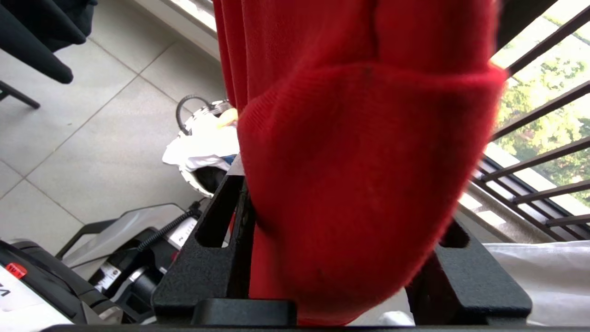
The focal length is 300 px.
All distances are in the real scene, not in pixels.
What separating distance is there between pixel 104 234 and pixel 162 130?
465mm

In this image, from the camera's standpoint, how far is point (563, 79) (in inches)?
22.06

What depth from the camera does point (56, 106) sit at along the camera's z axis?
49.65 inches

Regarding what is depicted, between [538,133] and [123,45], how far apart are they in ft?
5.067

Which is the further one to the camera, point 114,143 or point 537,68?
point 114,143

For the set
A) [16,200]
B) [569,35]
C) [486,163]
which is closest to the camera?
[569,35]

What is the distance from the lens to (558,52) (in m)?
0.532

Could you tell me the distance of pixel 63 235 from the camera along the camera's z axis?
1.106 meters

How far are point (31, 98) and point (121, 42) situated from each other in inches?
17.02

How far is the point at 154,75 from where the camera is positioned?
1.296 metres

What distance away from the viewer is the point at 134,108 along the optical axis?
4.105 feet

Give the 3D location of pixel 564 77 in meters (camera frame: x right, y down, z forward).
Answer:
(0.512, -0.167, 0.558)

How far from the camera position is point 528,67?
57.9 cm

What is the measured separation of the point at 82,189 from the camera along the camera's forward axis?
115.8cm

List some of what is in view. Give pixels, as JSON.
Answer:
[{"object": "red sleeve", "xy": [359, 184]}]

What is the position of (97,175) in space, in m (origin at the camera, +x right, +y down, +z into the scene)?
(-0.758, 0.038, 1.172)

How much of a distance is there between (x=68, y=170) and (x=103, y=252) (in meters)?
0.478

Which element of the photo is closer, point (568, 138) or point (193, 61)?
point (568, 138)
